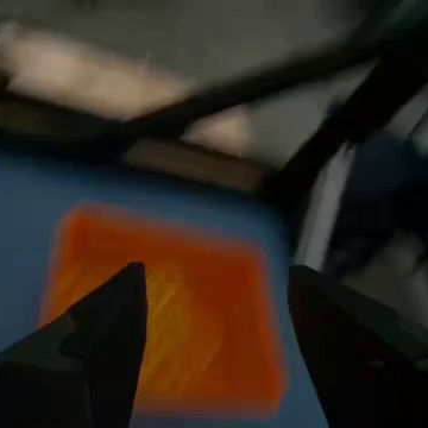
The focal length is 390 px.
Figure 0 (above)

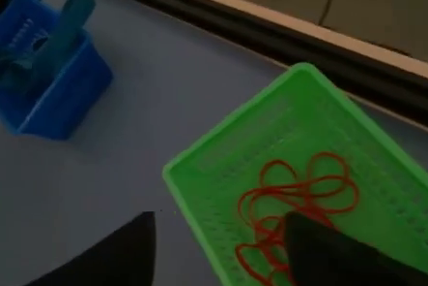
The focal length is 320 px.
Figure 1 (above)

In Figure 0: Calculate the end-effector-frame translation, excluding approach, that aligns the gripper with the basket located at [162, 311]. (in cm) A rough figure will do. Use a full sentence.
To center the basket located at [162, 311] on the tool axis, the gripper moves 3 centimeters to the left and 11 centimeters down.
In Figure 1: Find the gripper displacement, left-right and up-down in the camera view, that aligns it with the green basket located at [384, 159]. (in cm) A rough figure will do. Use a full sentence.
The lateral and vertical move bringing the gripper in line with the green basket located at [384, 159] is 9 centimeters to the right and 0 centimeters up.
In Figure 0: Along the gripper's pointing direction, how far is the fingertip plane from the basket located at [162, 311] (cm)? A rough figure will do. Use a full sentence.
The forward distance from the fingertips along the tool axis to the basket located at [162, 311] is 14 centimeters.
